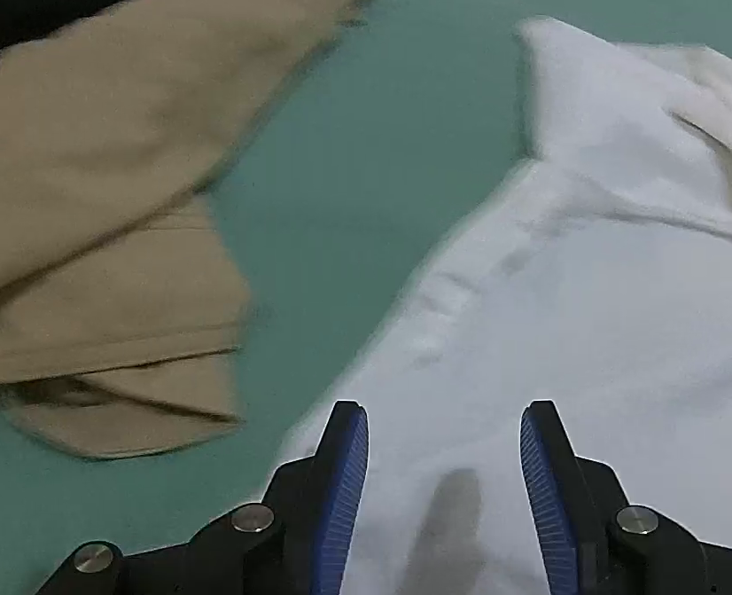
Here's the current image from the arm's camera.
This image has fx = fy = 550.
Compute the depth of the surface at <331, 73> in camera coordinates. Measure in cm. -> The depth is 27.3 cm.
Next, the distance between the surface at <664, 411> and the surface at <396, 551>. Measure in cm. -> Around 10.7 cm.
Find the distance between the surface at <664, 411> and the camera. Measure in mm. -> Estimated at 173 mm.
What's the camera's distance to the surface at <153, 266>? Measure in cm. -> That's 16.6 cm.
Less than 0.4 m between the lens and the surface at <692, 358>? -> Yep
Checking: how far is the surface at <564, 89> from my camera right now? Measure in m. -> Close to 0.270 m.
